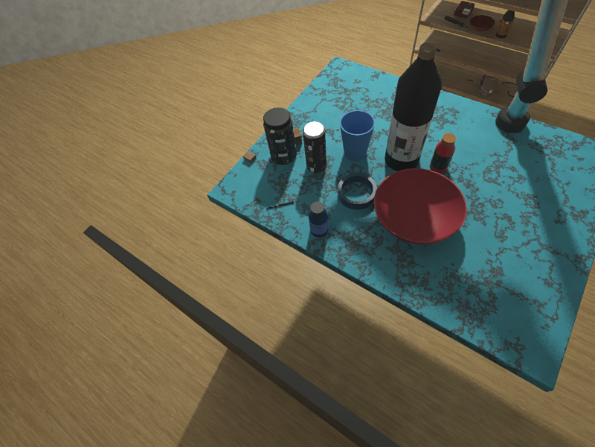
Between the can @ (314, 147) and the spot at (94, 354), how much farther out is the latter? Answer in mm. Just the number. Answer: 770
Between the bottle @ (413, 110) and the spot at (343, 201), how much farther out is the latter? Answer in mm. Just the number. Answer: 119
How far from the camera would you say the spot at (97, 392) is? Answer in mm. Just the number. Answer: 1526
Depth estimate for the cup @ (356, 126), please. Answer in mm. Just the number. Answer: 914
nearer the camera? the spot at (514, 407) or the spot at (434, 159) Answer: spot at (434, 159)
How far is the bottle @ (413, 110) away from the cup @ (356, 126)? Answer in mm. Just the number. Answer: 199
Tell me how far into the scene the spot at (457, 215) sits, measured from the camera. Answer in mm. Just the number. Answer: 786
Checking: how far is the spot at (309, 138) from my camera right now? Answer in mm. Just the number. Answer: 819
